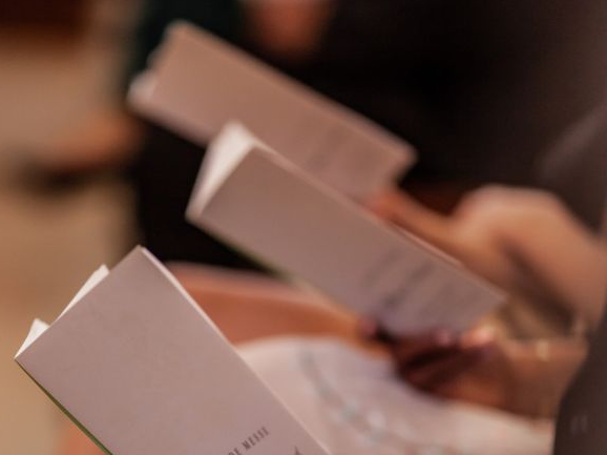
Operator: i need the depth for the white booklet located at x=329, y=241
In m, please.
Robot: 0.932 m
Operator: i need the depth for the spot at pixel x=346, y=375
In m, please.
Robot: 0.984 m
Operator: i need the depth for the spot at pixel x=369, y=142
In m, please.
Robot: 1.093 m
